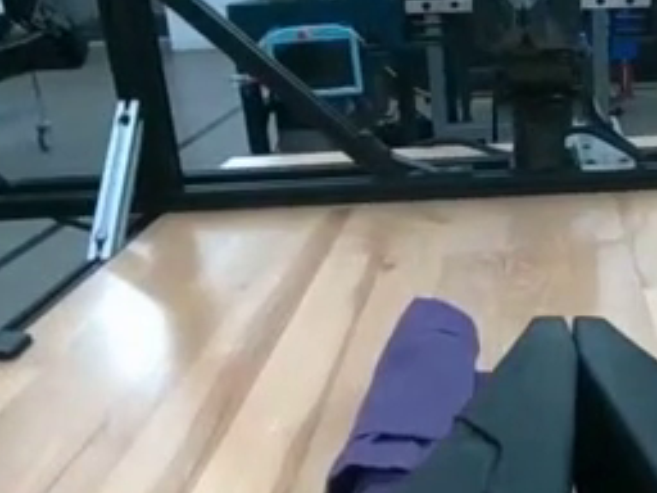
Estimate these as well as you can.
* **the spot at pixel column 347, row 414 / the spot at pixel column 422, row 237 distance (cm):** 24.7
* **the spot at pixel column 237, row 209 z-depth (cm):** 79.9
* **estimated 3D distance, the spot at pixel column 237, row 209 to the spot at pixel column 298, row 26 (cm):** 181.4
* **Distance (the spot at pixel column 50, row 288, the spot at pixel column 116, row 224) (cm):** 8.6
* **extra camera distance the spot at pixel column 298, row 26 compared to the spot at pixel column 422, row 237 (cm):** 183.7
